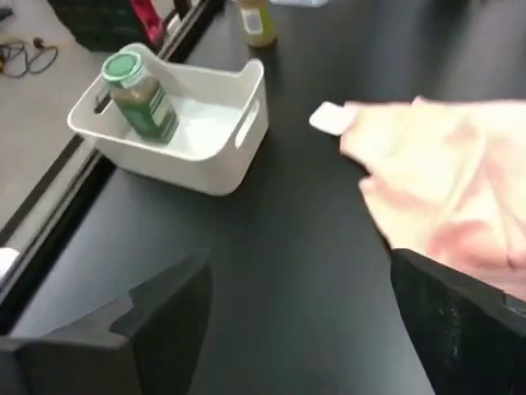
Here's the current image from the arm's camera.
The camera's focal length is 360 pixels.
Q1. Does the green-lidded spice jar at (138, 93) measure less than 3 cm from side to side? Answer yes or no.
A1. no

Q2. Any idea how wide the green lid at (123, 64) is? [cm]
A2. It measures about 4 cm.

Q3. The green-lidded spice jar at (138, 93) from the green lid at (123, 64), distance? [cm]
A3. Around 3 cm.

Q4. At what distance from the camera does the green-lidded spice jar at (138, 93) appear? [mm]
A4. It's 378 mm away.

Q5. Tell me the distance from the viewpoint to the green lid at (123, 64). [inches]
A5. 14 in from the camera.

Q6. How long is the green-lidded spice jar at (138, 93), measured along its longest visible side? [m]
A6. 0.11 m end to end.

